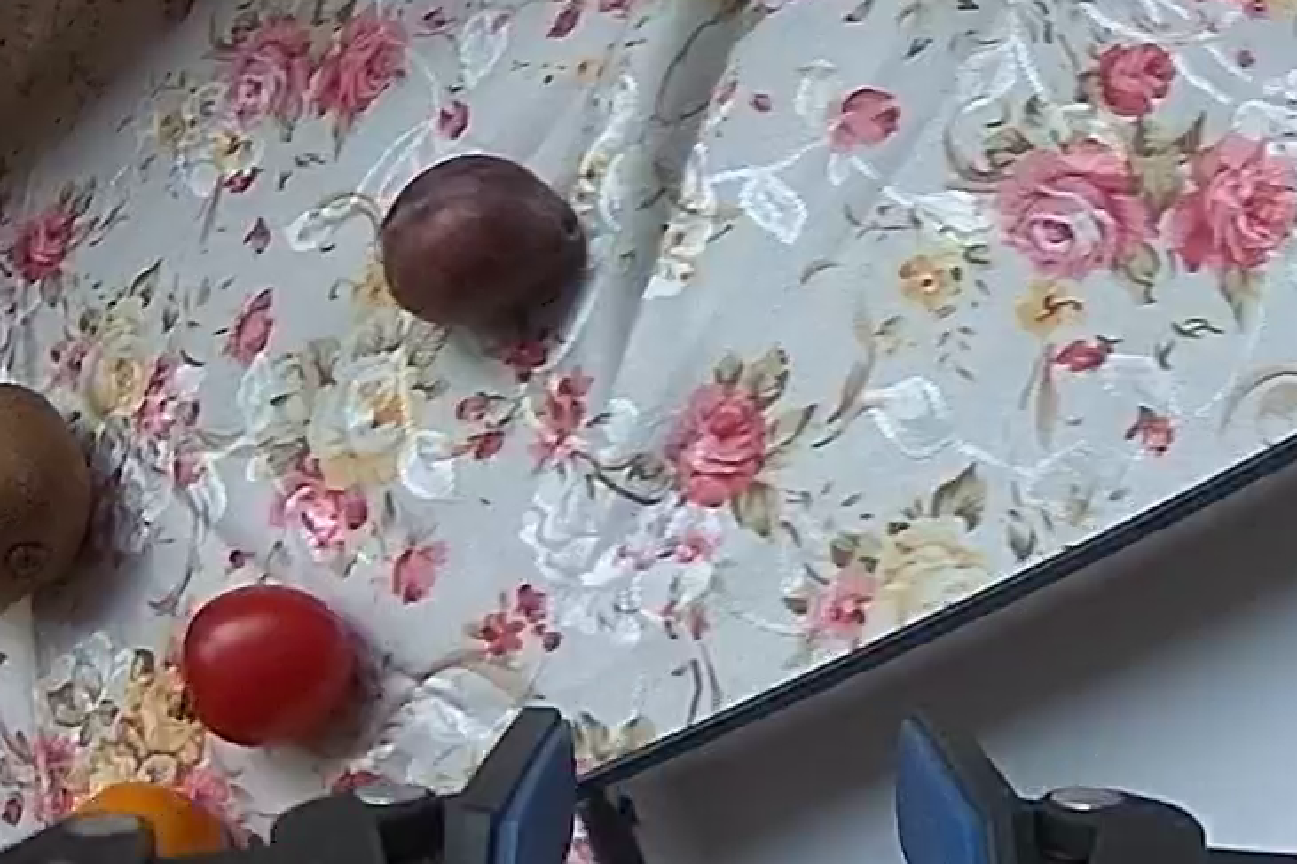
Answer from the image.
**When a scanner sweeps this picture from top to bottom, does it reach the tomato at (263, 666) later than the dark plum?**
yes

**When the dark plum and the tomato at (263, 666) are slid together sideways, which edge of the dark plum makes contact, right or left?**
left

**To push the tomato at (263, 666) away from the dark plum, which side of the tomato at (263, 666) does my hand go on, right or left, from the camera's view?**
right

